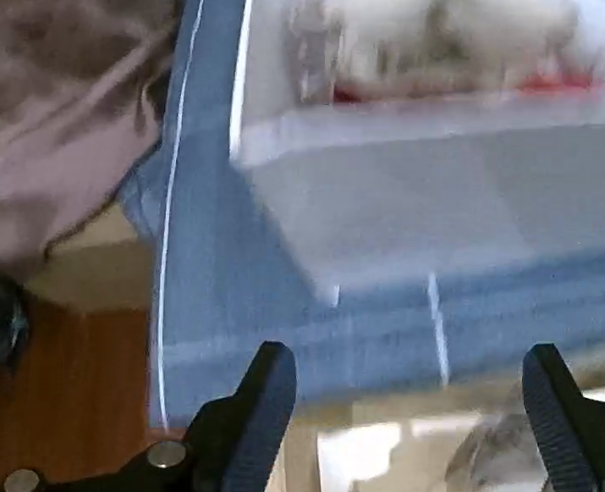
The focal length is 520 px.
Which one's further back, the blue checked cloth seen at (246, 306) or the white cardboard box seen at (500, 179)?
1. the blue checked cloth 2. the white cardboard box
1.
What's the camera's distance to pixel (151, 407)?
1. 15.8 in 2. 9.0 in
2.
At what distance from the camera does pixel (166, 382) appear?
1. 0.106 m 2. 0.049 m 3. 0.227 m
3.
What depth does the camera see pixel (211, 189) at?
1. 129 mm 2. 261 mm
2.
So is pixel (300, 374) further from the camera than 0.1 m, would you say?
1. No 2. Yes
2.
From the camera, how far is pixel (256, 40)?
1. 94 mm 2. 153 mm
2.
